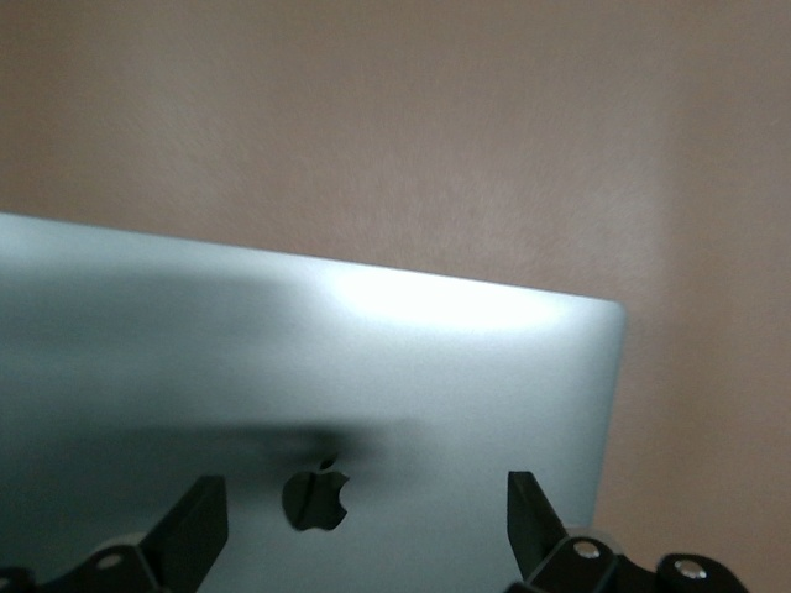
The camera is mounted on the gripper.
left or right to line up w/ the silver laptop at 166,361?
left
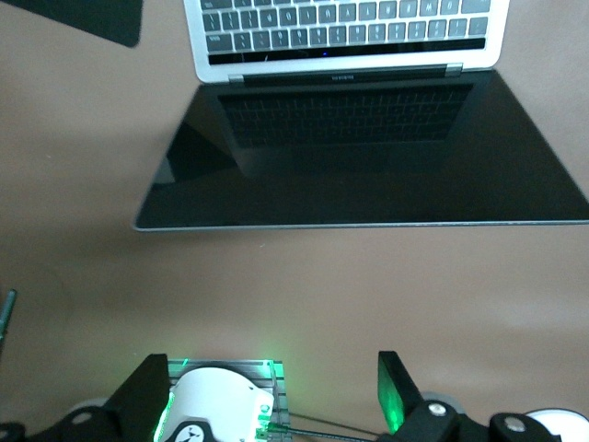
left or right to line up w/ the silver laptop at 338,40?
right
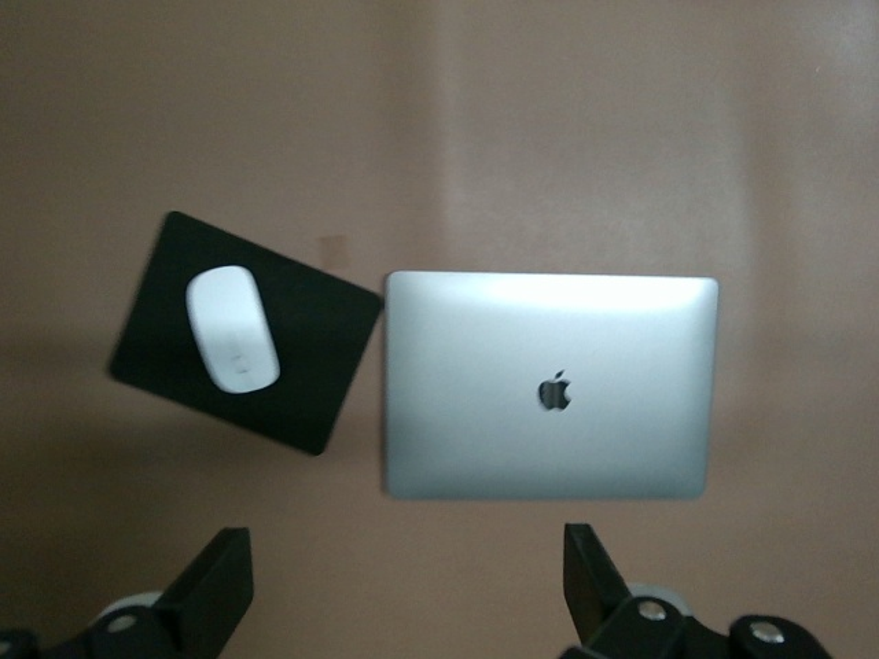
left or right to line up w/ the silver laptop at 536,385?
right
